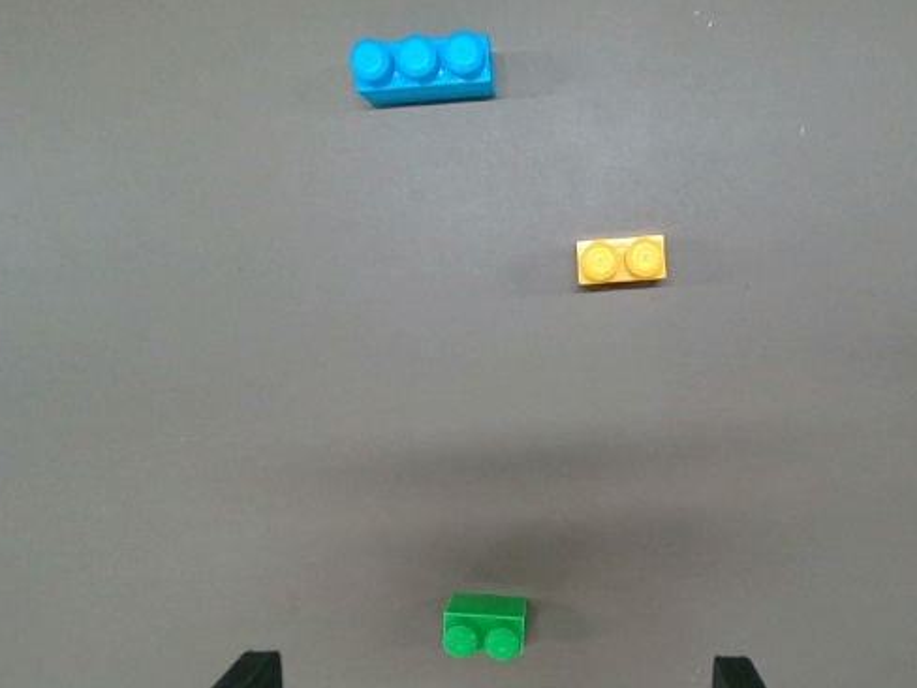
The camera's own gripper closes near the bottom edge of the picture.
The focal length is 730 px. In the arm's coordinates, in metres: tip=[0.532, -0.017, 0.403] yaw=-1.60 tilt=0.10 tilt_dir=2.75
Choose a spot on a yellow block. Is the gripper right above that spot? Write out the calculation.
Yellow block: at (609, 260)
Spot straight below the gripper: (552, 379)
Offset right in the image ≈ 0.044 m
Offset up in the image ≈ 0.090 m
Image right, in the arm's axes = (cos(yaw), sin(yaw)) = (cos(-1.60), sin(-1.60)) = (-0.029, -1.000)
Image up, in the arm's axes = (-sin(yaw), cos(yaw)) = (1.000, -0.029)
Move = offset right × image right + offset up × image up = 0.044 × (-0.029, -1.000) + 0.090 × (1.000, -0.029) = (0.089, -0.047) m
Goal = tip + move = (0.532, -0.017) + (0.089, -0.047) = (0.621, -0.064) m
Length of the move = √(0.089² + (-0.047)²) = 0.101 m
Lined up (within 0.02 m)? 0.101 ≥ 0.02, so no
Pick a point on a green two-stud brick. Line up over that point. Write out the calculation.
Green two-stud brick: at (480, 621)
Spot straight below the gripper: (552, 379)
Offset right in the image ≈ -0.060 m
Offset up in the image ≈ -0.185 m
Image right, in the arm's axes = (cos(yaw), sin(yaw)) = (cos(-1.60), sin(-1.60)) = (-0.029, -1.000)
Image up, in the arm's axes = (-sin(yaw), cos(yaw)) = (1.000, -0.029)
Move = offset right × image right + offset up × image up = -0.060 × (-0.029, -1.000) + (-0.185) × (1.000, -0.029) = (-0.183, 0.065) m
Goal = tip + move = (0.532, -0.017) + (-0.183, 0.065) = (0.349, 0.048) m
Length of the move = √((-0.183)² + 0.065²) = 0.194 m
Lined up before the move (within 0.02 m)? 0.194 ≥ 0.02, so no
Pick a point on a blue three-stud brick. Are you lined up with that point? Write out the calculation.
Blue three-stud brick: at (418, 68)
Spot straight below the gripper: (552, 379)
Offset right in the image ≈ -0.085 m
Offset up in the image ≈ 0.222 m
Image right, in the arm's axes = (cos(yaw), sin(yaw)) = (cos(-1.60), sin(-1.60)) = (-0.029, -1.000)
Image up, in the arm's axes = (-sin(yaw), cos(yaw)) = (1.000, -0.029)
Move = offset right × image right + offset up × image up = -0.085 × (-0.029, -1.000) + 0.222 × (1.000, -0.029) = (0.224, 0.079) m
Goal = tip + move = (0.532, -0.017) + (0.224, 0.079) = (0.756, 0.062) m
Length of the move = √(0.224² + 0.079²) = 0.238 m
Lined up (within 0.02 m)? 0.238 ≥ 0.02, so no
